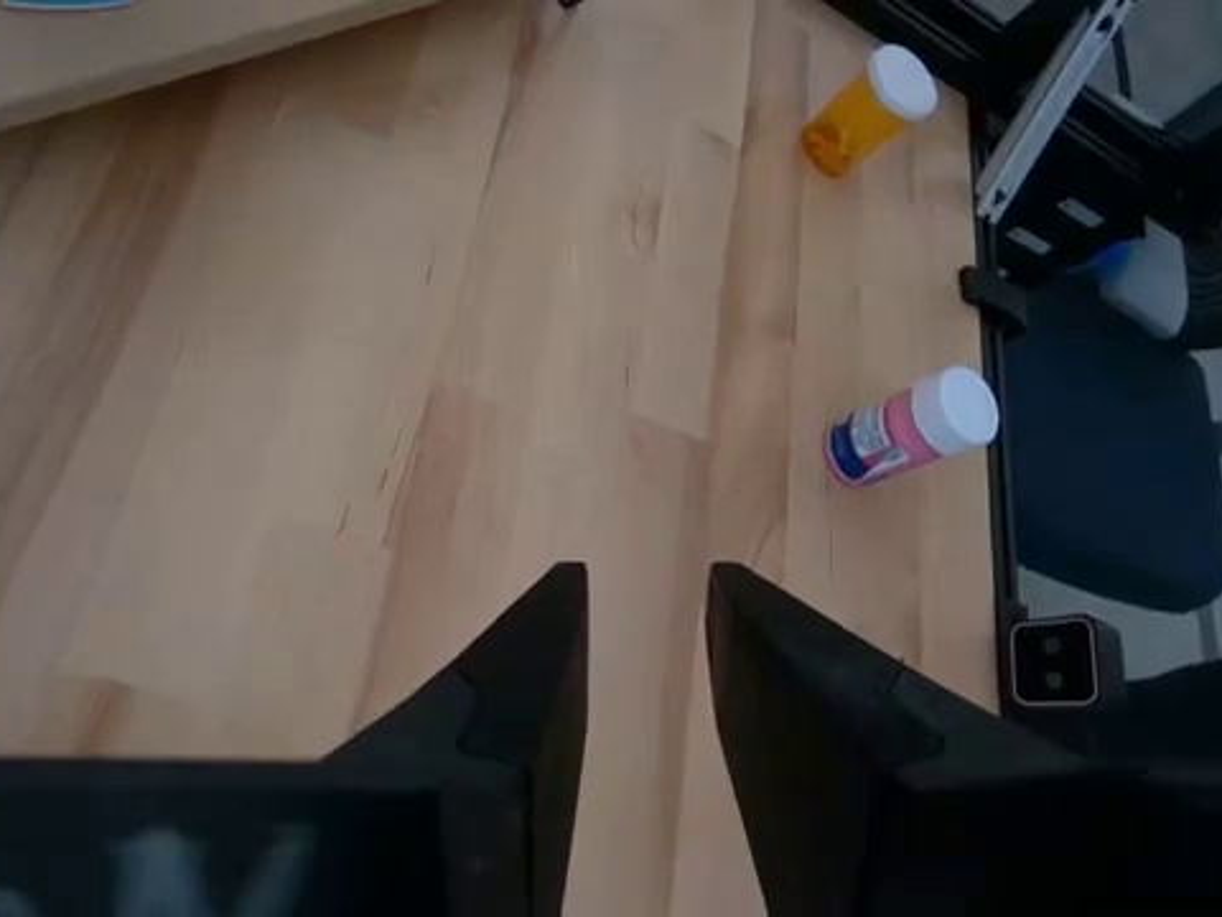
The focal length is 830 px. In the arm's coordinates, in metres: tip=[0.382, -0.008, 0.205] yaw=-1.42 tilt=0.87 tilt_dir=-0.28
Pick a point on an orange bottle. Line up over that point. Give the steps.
Orange bottle: at (892, 98)
Where the gripper would land: (347, 746)
Offset right in the picture: about 0.241 m
Offset up in the picture: about 0.340 m
Picture right, in the arm's axes = (cos(yaw), sin(yaw)) = (cos(-1.42), sin(-1.42)) = (0.150, -0.989)
Picture up, in the arm's axes = (-sin(yaw), cos(yaw)) = (0.989, 0.150)
Move = offset right * picture right + offset up * picture up = 0.241 * (0.150, -0.989) + 0.340 * (0.989, 0.150) = (0.372, -0.187) m
Goal = tip + move = (0.382, -0.008) + (0.372, -0.187) = (0.754, -0.195) m
Distance to move = sqrt(0.372^2 + (-0.187)^2) = 0.416 m
Lined up to begin with (within 0.02 m)? 0.416 >= 0.02, so no
